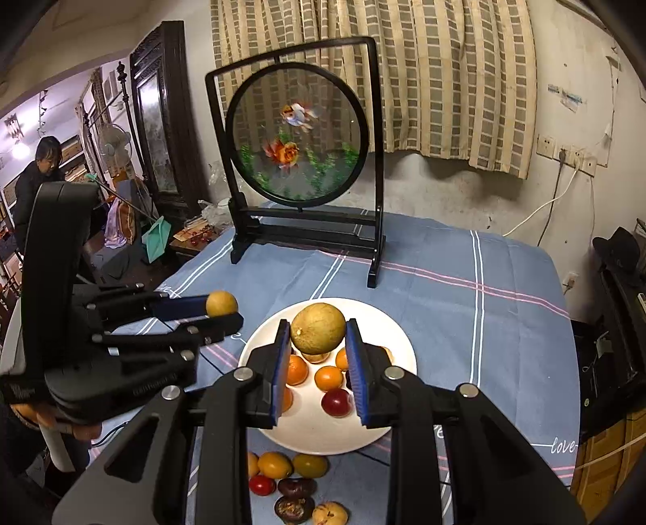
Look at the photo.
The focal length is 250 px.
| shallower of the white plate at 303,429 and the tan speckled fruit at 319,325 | the tan speckled fruit |
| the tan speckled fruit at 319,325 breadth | 25 millimetres |
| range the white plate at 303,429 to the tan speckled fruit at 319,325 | 255 millimetres |
